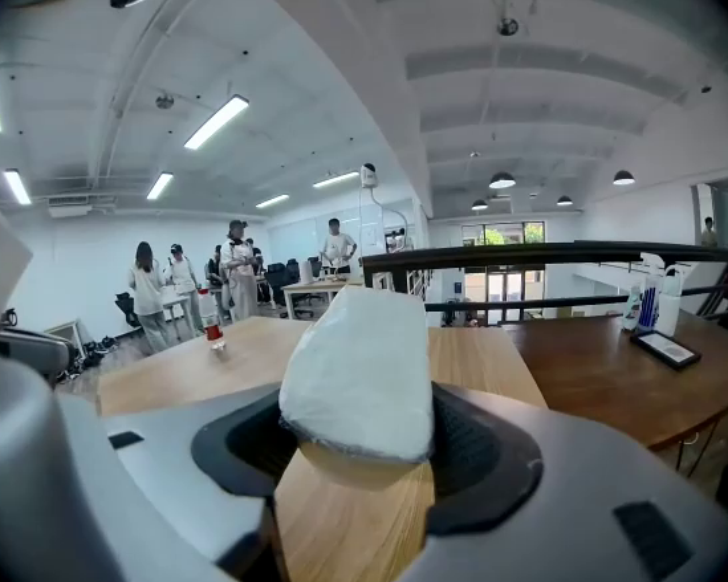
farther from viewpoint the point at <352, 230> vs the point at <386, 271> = the point at <352, 230>
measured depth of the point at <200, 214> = 4.40 meters
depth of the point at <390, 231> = 5.13 meters
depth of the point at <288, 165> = 4.37 meters
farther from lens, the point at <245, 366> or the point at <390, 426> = the point at <245, 366>
